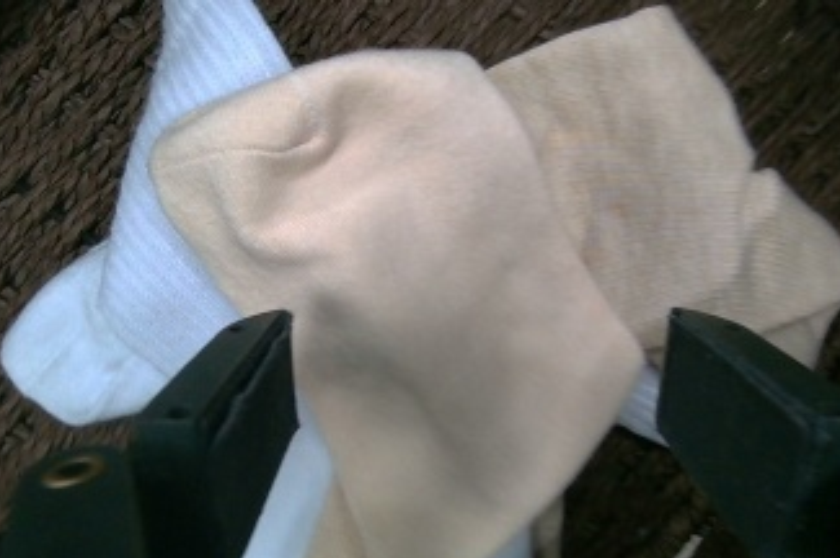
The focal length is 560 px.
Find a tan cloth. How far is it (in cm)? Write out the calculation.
Position in the image: (463, 218)
Endpoints: (347, 57), (597, 439)
Size in the image = √((597 − 347)² + (439 − 57)²) = 457 px
Real size ≈ 10.0 cm
Distance = focal length × real size ÷ size in the image = 560 × 10.0 ÷ 457 = 12.3 cm
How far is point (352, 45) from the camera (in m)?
0.16
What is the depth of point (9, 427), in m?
0.15
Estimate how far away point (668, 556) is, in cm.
16.4
